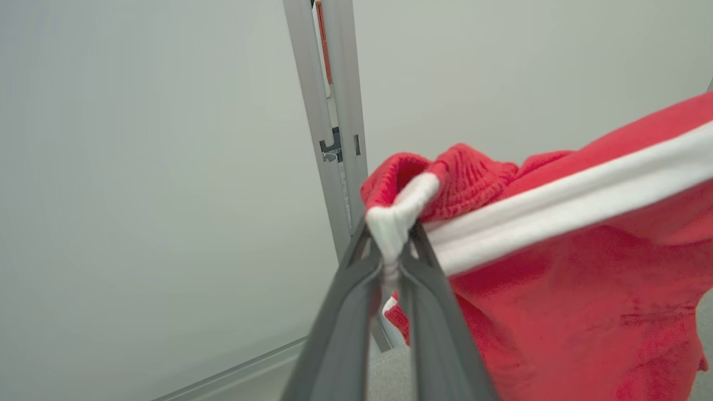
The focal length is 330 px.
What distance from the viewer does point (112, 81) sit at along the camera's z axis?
1.187 feet

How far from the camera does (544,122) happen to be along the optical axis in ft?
1.830

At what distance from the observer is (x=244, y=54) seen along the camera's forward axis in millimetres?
384

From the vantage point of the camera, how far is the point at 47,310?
478 millimetres

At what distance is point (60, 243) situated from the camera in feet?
1.431

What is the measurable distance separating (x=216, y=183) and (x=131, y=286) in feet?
0.698

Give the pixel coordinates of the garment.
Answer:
[587, 258]

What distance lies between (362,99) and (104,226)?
38.1cm

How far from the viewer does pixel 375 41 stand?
0.414 meters

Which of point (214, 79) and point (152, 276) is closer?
point (214, 79)

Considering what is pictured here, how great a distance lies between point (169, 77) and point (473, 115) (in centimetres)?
42.0

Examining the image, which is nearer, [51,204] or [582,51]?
[51,204]

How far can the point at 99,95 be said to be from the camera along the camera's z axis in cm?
36.5

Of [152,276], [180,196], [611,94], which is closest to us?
[180,196]

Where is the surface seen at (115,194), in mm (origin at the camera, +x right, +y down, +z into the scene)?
(-303, -8, 425)

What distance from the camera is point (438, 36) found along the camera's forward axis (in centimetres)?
43.0

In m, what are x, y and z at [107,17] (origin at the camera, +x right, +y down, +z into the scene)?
(-0.249, -0.184, 0.331)

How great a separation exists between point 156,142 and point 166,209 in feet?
0.314
